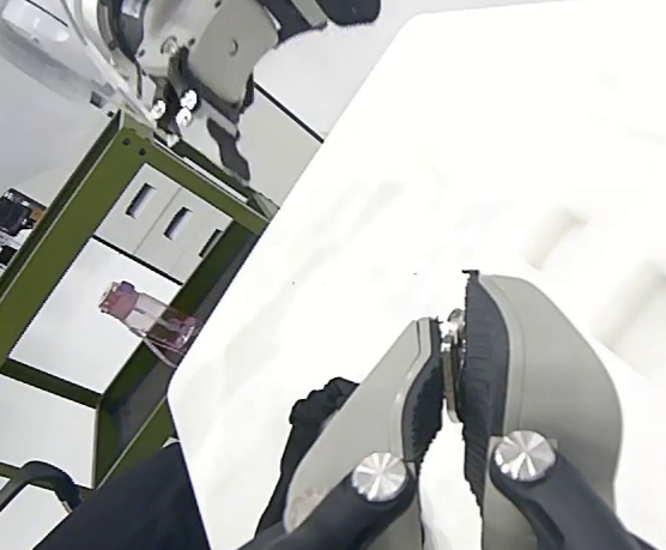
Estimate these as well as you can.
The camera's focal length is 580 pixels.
Say the depth of the point at [515, 22]. No need to be exact.

Approximately 54 centimetres

Say the depth of the point at [315, 362]. No need to be exact.

Approximately 54 centimetres

Say the depth of the point at [179, 409]. No need to be exact.

Approximately 74 centimetres

Say the depth of the point at [641, 376]. No need to be exact.

Approximately 24 centimetres

Say the depth of the point at [377, 478]. No need to be exact.

Approximately 8 centimetres

Say the depth of the point at [204, 367]. No need to be exact.

Approximately 74 centimetres

What's the range from the camera to the point at [485, 23]? No need to be exact.

Approximately 59 centimetres

